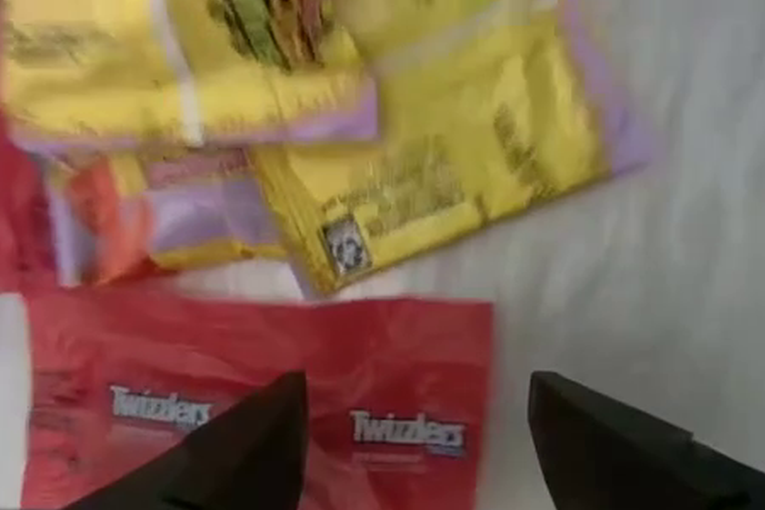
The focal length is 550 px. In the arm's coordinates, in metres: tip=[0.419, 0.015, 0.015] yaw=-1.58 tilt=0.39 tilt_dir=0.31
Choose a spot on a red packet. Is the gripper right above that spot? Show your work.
Red packet: at (259, 352)
Spot straight below the gripper: (425, 397)
Offset right in the image: about -0.037 m
Offset up in the image: about 0.010 m
Image right, in the arm's axes = (cos(yaw), sin(yaw)) = (cos(-1.58), sin(-1.58)) = (-0.009, -1.000)
Image up, in the arm's axes = (-sin(yaw), cos(yaw)) = (1.000, -0.009)
Move = offset right * image right + offset up * image up = -0.037 * (-0.009, -1.000) + 0.010 * (1.000, -0.009) = (0.010, 0.037) m
Goal = tip + move = (0.419, 0.015) + (0.010, 0.037) = (0.429, 0.052) m
Distance to move = sqrt(0.010^2 + 0.037^2) = 0.038 m
Lined up (within 0.02 m)? 0.038 >= 0.02, so no
